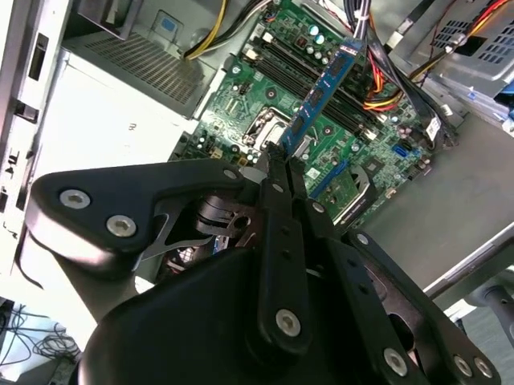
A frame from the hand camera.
1. Can you measure the blue ram stick @ (x=341, y=63) to the motherboard @ (x=359, y=154)? I need it in centimetres.
22.9
2. What is the maximum extent of the blue ram stick @ (x=341, y=63)? I need it in centimetres.
6.1
